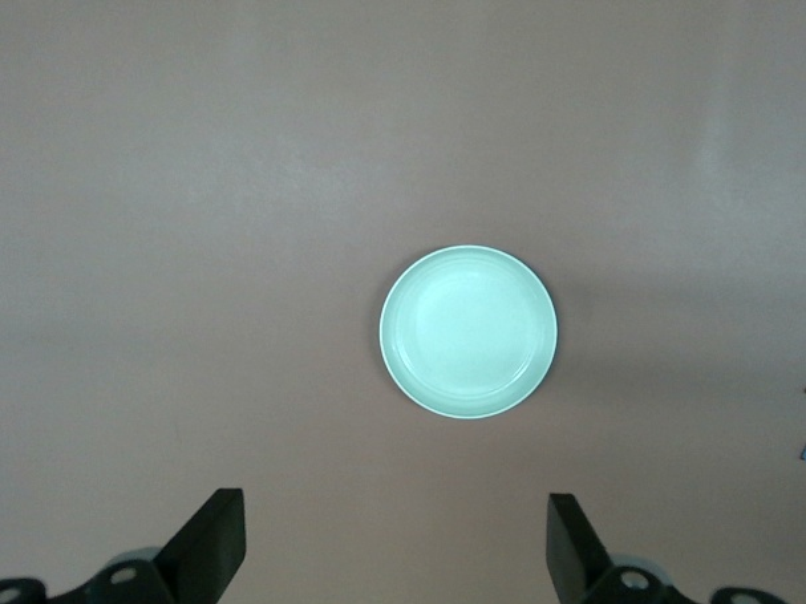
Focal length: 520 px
I want to touch the green plate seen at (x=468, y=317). How should I move, in my own frame?
Answer: Right: 5.5 cm, up: 3.1 cm and forward: 43.9 cm.
